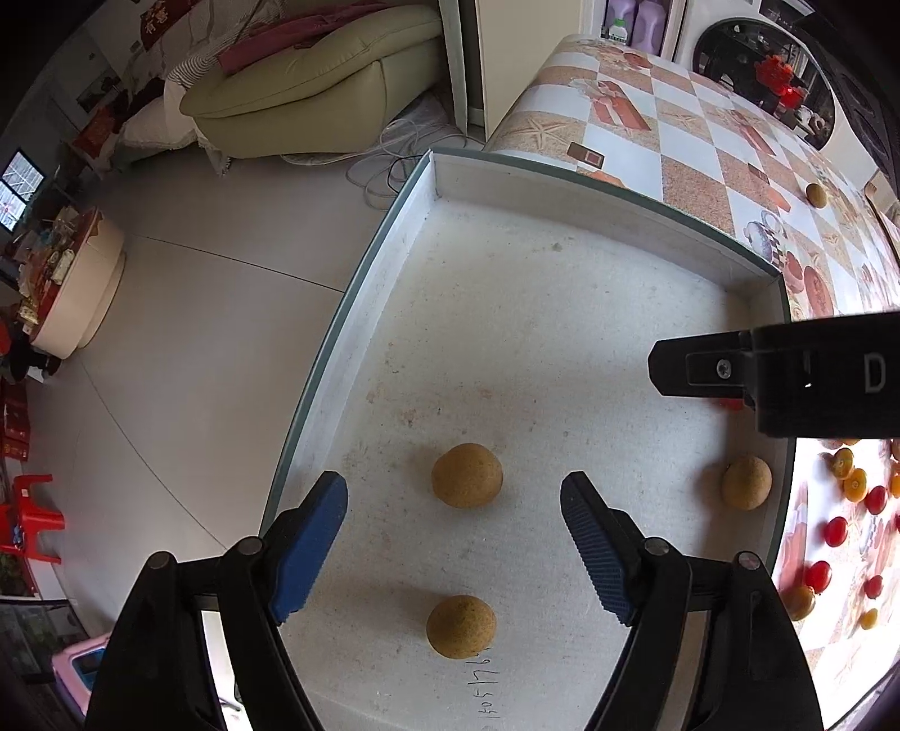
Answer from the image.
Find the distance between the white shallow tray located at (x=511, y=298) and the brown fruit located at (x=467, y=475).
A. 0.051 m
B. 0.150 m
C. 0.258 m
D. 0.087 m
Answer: D.
